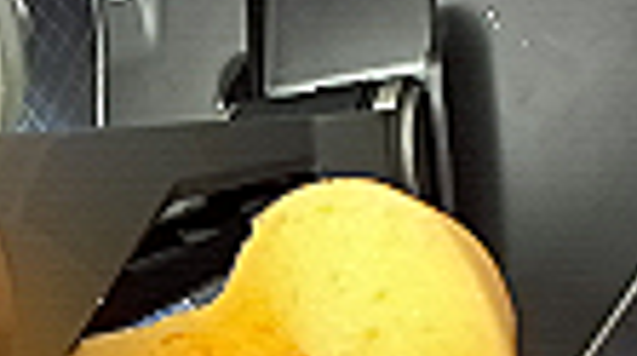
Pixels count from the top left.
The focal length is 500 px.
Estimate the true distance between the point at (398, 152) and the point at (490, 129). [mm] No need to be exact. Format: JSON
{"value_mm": 99}
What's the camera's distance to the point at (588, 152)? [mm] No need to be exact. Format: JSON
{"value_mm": 376}
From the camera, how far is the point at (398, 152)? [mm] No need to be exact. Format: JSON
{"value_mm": 350}
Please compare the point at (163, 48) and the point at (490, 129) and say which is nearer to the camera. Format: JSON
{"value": "point at (490, 129)"}
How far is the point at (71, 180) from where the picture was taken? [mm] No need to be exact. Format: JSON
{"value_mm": 157}
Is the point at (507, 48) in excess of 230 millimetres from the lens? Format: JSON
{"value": true}
